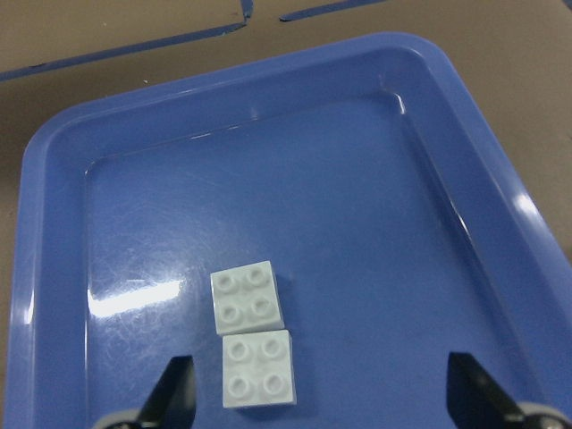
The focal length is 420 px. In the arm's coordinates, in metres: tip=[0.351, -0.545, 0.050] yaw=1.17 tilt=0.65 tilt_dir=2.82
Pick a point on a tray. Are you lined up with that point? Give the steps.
Tray: at (344, 163)
Where the gripper would land, going straight down: (320, 385)
Offset right in the image ≈ 0.023 m
Offset up in the image ≈ 0.129 m
Image right, in the arm's axes = (cos(yaw), sin(yaw)) = (cos(1.17), sin(1.17)) = (0.390, 0.921)
Image up, in the arm's axes = (-sin(yaw), cos(yaw)) = (-0.921, 0.390)
Move = offset right × image right + offset up × image up = 0.023 × (0.390, 0.921) + 0.129 × (-0.921, 0.390) = (-0.110, 0.071) m
New position = tip + move = (0.351, -0.545) + (-0.110, 0.071) = (0.241, -0.474) m
Distance to move = √((-0.110)² + 0.071²) = 0.131 m
Lined up (within 0.02 m)? 0.131 ≥ 0.02, so no
